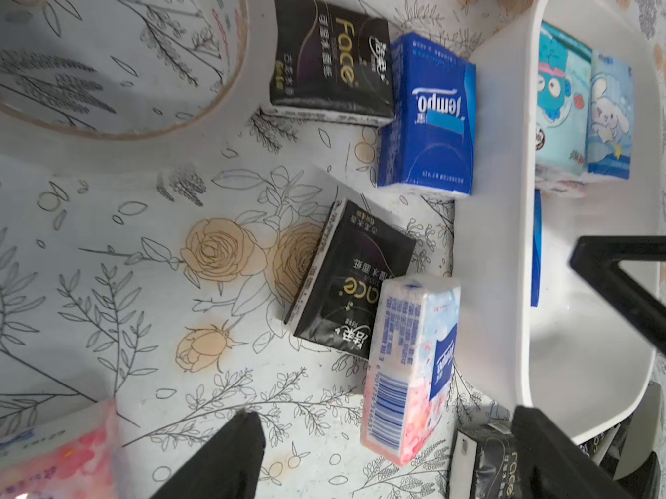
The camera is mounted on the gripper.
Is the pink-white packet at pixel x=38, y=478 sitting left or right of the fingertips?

left

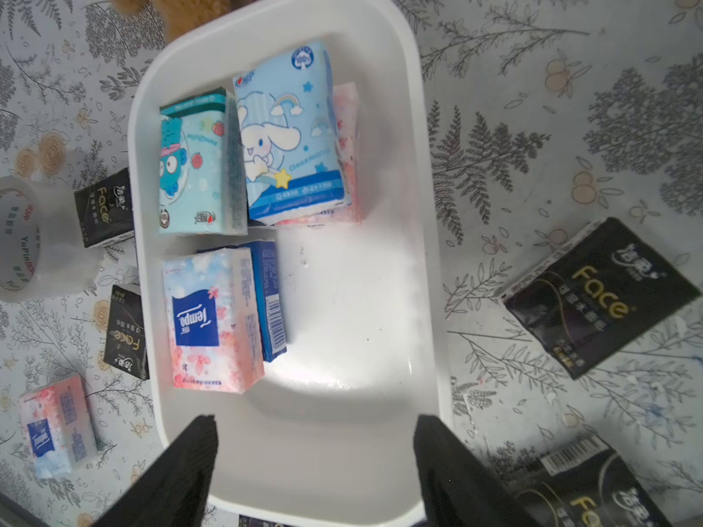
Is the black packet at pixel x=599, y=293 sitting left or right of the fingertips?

right

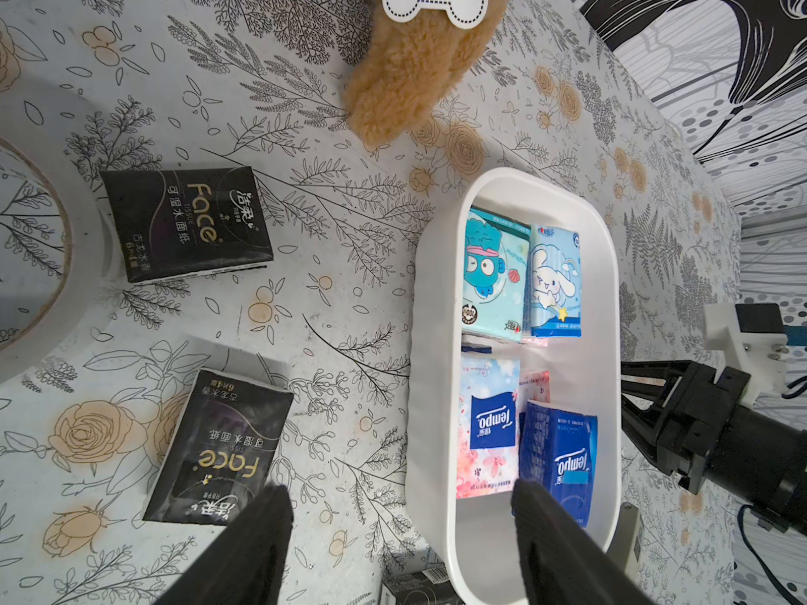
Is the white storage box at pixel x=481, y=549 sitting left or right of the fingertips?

right

